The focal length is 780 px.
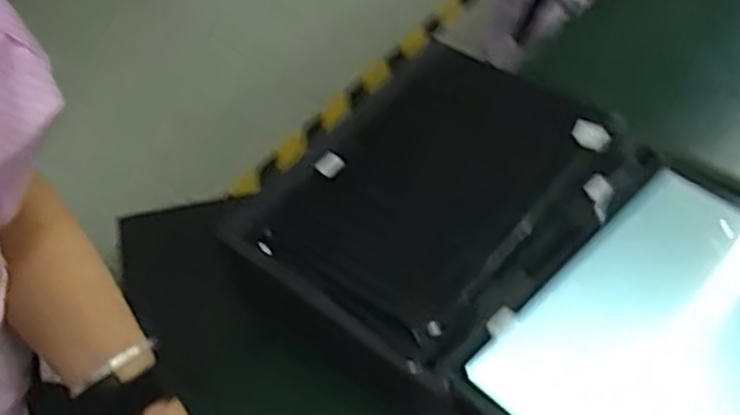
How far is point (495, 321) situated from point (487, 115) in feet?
0.77

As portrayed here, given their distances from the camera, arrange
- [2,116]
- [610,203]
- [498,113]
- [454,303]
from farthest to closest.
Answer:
[498,113] > [610,203] > [454,303] > [2,116]

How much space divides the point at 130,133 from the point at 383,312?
2.28 metres

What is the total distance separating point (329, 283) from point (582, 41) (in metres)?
0.83

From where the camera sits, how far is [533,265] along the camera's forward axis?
0.58 metres

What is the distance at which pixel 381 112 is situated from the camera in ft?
2.36

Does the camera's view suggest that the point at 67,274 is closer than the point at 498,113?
Yes

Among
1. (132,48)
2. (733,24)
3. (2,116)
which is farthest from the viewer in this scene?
(132,48)

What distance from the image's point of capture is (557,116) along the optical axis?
2.173ft

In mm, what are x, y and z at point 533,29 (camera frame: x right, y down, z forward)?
(271, -295, 1297)

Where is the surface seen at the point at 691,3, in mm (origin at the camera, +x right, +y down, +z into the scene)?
(477, -303, 1167)

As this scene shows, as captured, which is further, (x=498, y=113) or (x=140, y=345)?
(x=498, y=113)

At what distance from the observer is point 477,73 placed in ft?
2.36

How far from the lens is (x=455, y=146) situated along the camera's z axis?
68.5cm

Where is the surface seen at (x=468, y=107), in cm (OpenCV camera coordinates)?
(8.8, -9.0, 69.9)

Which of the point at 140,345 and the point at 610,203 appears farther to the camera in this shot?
the point at 610,203

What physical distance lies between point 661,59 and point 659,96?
0.06 meters

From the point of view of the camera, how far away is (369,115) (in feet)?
2.36

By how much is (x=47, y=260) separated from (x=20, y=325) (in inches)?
1.58

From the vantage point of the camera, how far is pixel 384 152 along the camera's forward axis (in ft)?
2.31

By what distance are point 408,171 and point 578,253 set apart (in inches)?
6.94

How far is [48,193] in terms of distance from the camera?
1.495ft

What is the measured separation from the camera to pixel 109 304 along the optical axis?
455mm
